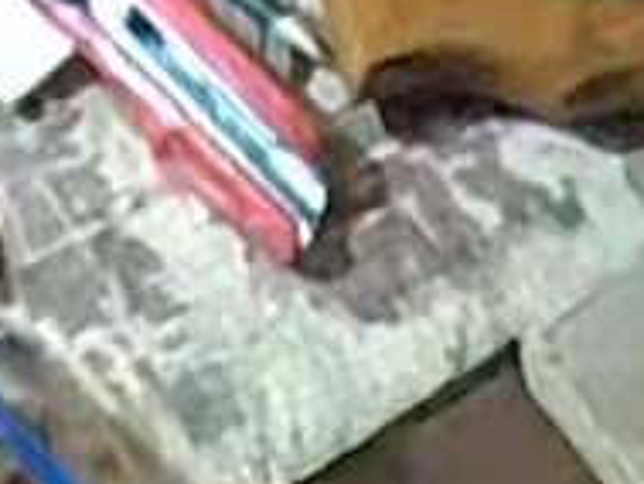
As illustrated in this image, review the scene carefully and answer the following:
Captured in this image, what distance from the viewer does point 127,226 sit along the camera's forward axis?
48.1 centimetres

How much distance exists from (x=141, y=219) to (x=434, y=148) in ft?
0.238

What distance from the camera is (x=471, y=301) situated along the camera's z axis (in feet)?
1.578

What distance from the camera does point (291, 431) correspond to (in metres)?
0.465

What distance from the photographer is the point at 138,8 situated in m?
0.492

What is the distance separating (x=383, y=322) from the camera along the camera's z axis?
47.8 cm

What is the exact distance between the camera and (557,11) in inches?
19.12

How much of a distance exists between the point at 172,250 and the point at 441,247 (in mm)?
62

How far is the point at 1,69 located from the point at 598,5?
0.140m

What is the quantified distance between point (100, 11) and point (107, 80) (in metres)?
0.017

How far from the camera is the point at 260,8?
0.495 metres

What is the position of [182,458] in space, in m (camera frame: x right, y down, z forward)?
(-0.031, 0.048, 0.458)

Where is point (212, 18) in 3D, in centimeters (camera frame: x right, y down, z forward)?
(-2.6, -5.3, 49.2)

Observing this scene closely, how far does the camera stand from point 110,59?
49.0cm

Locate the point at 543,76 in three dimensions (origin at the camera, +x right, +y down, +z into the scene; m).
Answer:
(0.050, -0.038, 0.482)

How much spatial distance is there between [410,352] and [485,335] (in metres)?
0.017

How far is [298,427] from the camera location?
466mm
